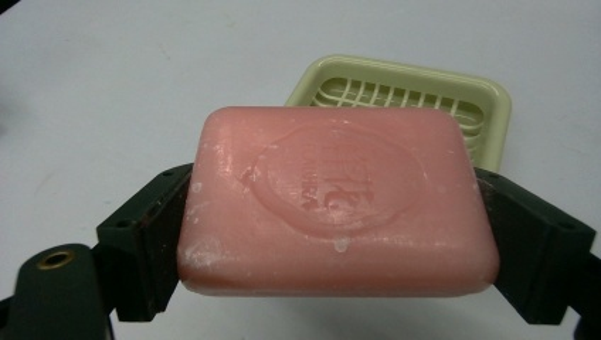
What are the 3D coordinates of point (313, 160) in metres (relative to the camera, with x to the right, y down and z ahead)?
(0.004, -0.002, 0.079)

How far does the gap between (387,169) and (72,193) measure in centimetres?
24.9

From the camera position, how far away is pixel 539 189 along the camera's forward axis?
0.556ft

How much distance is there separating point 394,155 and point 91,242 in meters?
0.21

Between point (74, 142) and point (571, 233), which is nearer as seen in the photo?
point (571, 233)

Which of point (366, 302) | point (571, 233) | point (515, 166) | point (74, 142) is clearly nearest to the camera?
point (571, 233)

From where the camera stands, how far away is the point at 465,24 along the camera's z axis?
0.817 ft

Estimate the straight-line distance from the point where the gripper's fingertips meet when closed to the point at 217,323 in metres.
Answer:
0.11

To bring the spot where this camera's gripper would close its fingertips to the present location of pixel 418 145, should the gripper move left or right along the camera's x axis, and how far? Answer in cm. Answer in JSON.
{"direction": "right", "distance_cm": 2.3}

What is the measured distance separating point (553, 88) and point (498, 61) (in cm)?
4.0

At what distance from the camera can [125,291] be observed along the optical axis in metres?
0.07

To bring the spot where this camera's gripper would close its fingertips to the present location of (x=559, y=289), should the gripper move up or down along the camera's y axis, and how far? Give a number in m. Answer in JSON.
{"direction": "down", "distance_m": 0.019}

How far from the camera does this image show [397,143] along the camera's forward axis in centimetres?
8.2

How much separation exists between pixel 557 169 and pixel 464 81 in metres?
0.07

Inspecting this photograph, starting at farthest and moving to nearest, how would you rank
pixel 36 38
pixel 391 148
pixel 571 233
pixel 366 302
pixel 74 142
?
pixel 36 38 > pixel 74 142 > pixel 366 302 > pixel 391 148 > pixel 571 233

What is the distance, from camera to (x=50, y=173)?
0.815 feet

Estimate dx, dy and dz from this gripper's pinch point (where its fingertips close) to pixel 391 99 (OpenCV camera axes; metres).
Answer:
(0.053, -0.054, 0.095)

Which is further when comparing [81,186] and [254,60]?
[254,60]

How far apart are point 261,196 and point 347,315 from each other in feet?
0.36

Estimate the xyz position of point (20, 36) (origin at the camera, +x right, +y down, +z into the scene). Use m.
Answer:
(-0.350, -0.168, 0.385)

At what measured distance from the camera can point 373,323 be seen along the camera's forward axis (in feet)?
0.49

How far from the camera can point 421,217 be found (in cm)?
7.1

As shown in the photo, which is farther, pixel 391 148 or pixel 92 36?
pixel 92 36

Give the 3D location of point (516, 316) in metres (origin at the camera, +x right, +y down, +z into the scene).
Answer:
(0.100, 0.068, 0.141)

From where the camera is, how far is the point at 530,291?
0.07 metres

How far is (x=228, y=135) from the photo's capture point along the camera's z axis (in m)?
0.08
